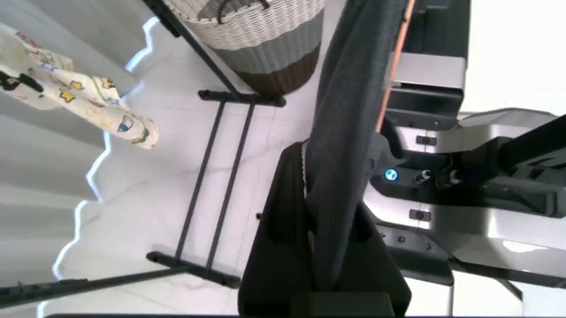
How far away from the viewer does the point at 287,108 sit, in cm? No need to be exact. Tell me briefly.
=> The range from the camera to the point at 287,108 is 119 cm.
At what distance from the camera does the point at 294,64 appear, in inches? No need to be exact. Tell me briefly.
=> The camera is separated from the point at 294,64 by 41 in.
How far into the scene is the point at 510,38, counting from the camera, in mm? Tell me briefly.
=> The point at 510,38 is at a depth of 953 mm.
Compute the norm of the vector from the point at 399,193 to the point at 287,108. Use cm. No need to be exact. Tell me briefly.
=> Going straight from the point at 399,193 to the point at 287,108 covers 85 cm.
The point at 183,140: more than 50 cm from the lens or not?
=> Yep
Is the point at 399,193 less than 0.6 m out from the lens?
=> Yep
